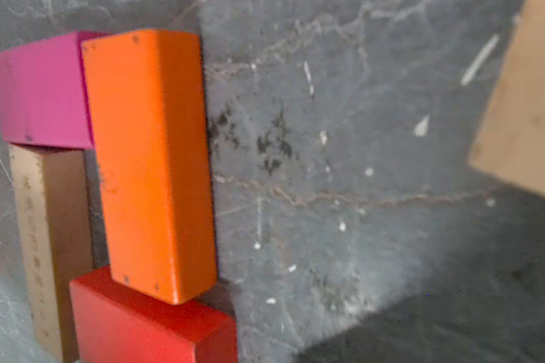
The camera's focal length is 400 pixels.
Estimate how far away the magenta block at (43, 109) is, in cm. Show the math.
Actual size ≈ 3.1 cm
Edge pixels: (41, 147), (49, 39)
Size in the image = √((49 - 41)² + (147 - 39)²) = 108 px
Distance from the camera = focal length · actual size / size in the image = 400 · 3.1 / 108 = 11.5 cm
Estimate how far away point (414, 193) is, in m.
0.073
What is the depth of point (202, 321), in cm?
10.5
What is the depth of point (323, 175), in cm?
8.3
